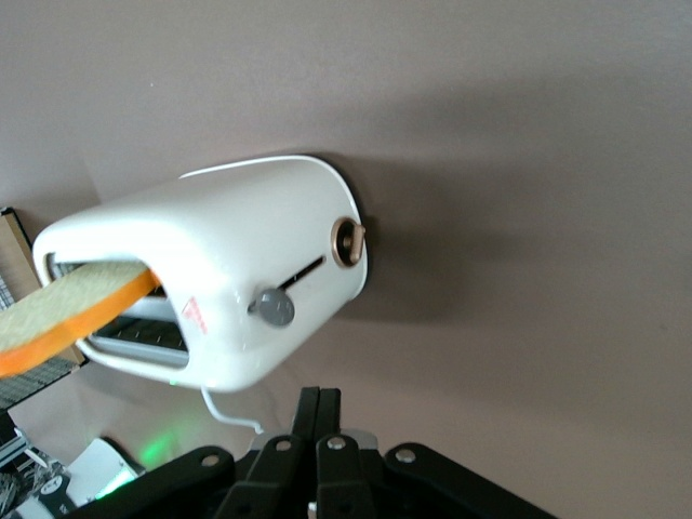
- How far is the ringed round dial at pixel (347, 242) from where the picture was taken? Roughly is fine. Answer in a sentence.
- The photo places the ringed round dial at pixel (347, 242) at a depth of 314 mm.
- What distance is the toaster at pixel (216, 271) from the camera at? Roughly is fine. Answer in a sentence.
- In camera coordinates, the toaster at pixel (216, 271) has a depth of 226 mm.
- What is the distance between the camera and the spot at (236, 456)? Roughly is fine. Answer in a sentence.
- In this image, the depth of the spot at (236, 456) is roughly 643 mm.
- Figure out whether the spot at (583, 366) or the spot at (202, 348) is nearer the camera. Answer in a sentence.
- The spot at (202, 348) and the spot at (583, 366) differ in depth, and the closer of them is the spot at (202, 348).
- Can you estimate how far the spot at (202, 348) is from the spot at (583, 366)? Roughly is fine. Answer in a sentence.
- The spot at (202, 348) lies at a distance from the spot at (583, 366) of about 270 mm.
